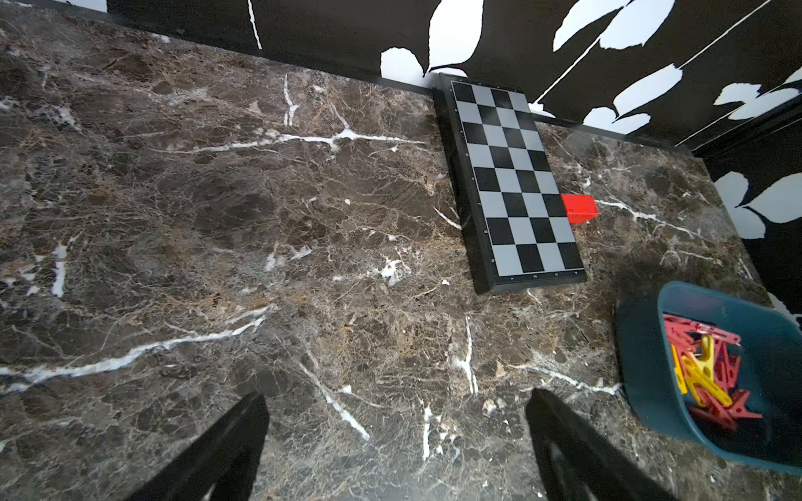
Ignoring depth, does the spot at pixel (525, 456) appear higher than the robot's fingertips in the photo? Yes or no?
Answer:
No.
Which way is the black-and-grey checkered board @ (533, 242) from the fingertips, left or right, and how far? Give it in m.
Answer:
0.164m right.
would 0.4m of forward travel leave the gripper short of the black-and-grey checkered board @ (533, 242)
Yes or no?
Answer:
No.
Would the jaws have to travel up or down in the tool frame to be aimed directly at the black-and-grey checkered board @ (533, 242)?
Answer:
Down.
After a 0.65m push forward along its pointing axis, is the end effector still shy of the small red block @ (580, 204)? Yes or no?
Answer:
No.
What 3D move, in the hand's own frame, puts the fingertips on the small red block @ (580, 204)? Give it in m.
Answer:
0.254m right; 0.040m down; 0.300m forward.
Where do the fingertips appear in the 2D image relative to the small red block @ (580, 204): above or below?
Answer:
Below.
